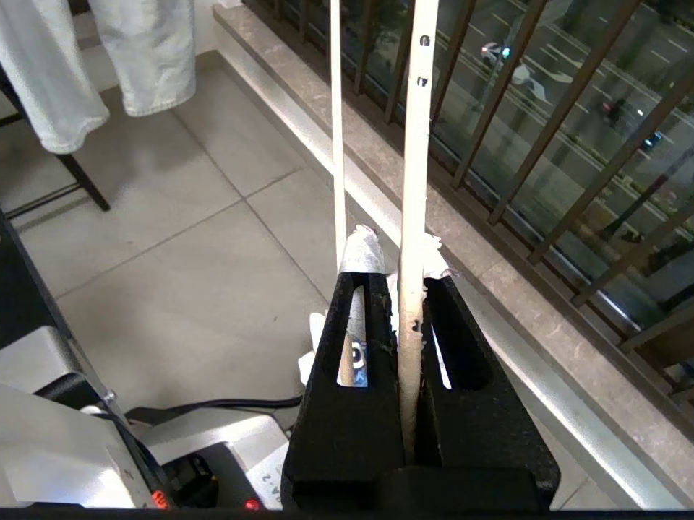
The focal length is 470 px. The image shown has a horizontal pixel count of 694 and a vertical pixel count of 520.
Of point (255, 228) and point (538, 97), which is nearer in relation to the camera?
point (538, 97)

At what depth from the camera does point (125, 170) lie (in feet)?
4.91

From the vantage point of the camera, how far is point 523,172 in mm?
932

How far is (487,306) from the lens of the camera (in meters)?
1.12

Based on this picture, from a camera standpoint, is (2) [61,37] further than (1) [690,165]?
Yes

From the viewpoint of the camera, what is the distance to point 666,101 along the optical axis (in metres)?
0.66

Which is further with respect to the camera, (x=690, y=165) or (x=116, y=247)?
(x=116, y=247)

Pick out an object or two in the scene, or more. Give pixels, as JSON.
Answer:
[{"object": "hanger", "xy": [416, 144]}]

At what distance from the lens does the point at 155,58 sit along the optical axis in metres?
0.99

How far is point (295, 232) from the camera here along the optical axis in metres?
1.40

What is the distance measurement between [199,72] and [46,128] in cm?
87.4

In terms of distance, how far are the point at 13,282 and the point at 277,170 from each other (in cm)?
111.7

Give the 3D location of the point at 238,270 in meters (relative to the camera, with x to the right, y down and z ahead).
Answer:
(-0.306, 0.029, 1.342)

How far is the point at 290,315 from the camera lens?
1.28 metres

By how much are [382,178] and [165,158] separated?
76.1 cm

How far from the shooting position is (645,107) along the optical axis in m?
0.69

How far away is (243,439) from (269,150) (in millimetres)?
947

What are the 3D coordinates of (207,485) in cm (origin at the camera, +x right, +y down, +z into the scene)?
(-25.0, 40.4, 84.2)
